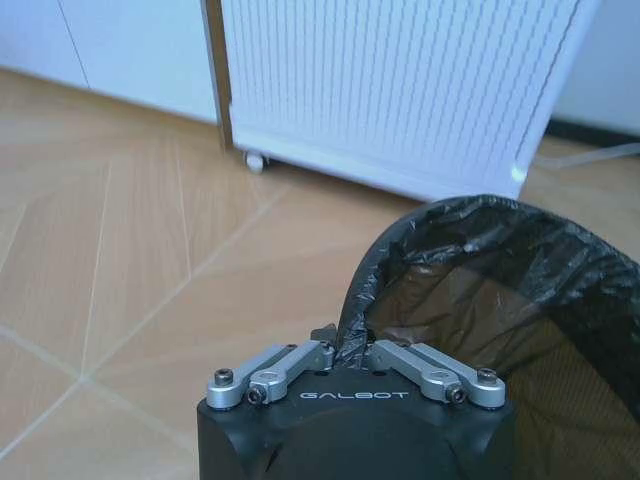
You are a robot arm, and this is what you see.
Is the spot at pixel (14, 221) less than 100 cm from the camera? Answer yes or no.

yes

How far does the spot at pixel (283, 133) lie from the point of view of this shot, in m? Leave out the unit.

0.749

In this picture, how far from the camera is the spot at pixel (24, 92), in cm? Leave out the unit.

115.9

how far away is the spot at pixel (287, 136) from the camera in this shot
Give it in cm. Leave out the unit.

74.7

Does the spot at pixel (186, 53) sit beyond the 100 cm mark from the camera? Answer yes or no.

no

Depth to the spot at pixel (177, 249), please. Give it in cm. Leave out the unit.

66.1

